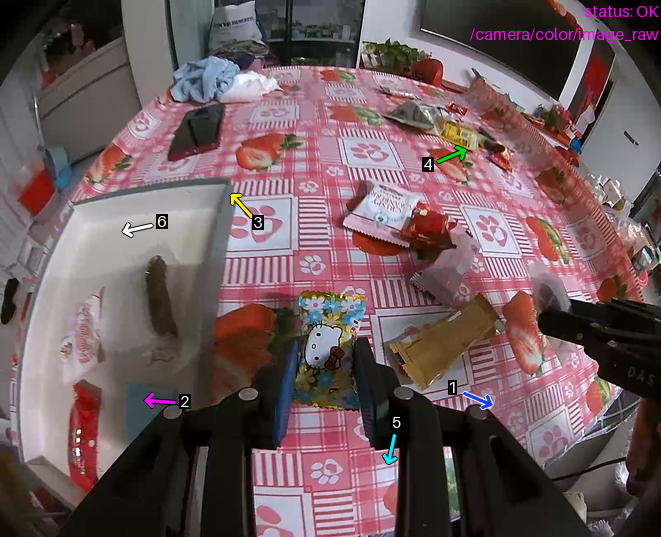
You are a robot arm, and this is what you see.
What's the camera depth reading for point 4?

~328 millimeters.

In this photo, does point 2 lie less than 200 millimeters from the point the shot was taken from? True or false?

True.

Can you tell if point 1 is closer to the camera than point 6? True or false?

True.

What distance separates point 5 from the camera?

~131 millimeters.

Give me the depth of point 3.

~201 millimeters.

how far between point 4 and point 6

~484 millimeters.

